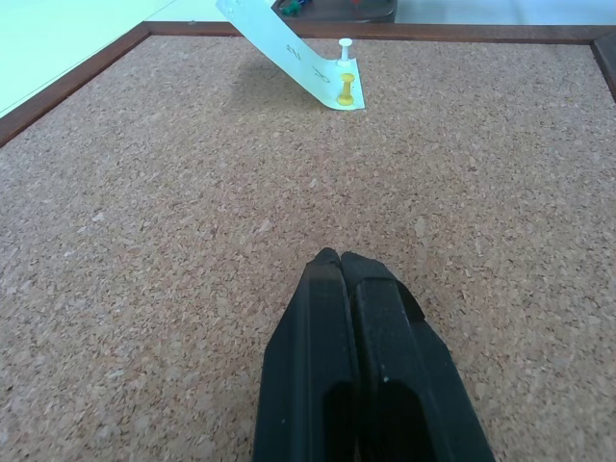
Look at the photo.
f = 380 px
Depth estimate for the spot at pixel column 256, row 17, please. 0.168 metres
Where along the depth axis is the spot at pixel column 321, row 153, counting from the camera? 0.148 metres
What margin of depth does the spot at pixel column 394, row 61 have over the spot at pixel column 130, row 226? 0.067 metres
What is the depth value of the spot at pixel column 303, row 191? 0.134 metres
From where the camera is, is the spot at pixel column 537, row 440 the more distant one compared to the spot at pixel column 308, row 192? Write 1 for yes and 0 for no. 0
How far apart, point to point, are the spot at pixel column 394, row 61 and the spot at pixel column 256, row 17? 0.074 metres
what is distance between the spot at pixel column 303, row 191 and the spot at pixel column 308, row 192 0.002 metres
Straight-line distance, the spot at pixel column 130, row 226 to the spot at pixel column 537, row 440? 0.128 metres
